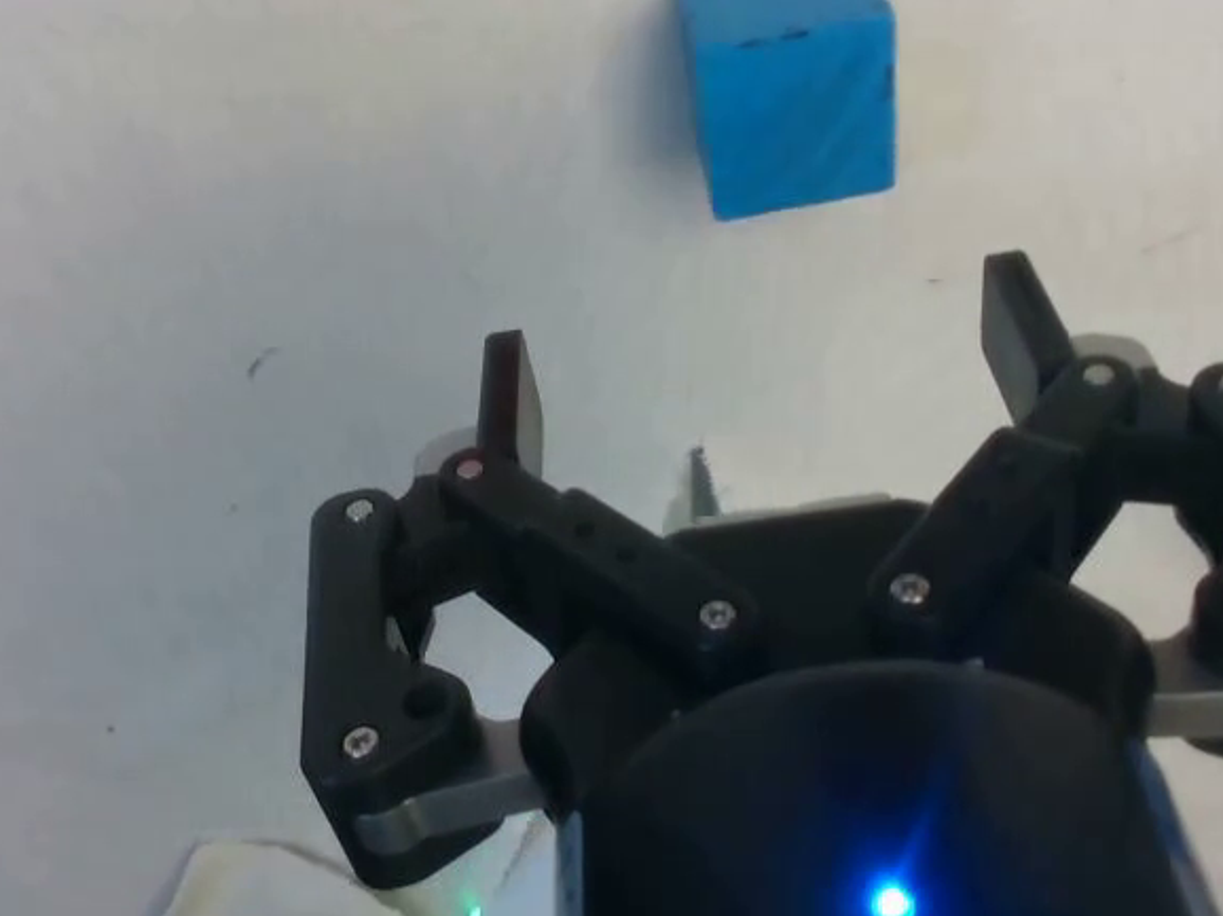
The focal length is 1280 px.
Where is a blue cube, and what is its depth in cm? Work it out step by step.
Pixel: (786, 85)
Edge pixels: (695, 97), (896, 97)
Size in the image = 896 − 695 = 201 px
Physical size ≈ 5.1 cm
Depth = focal length × physical size / size in the image = 1280 × 5.1 / 201 = 32.5 cm
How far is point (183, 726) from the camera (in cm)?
56.3
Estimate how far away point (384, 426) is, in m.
0.455
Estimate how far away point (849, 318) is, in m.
0.431
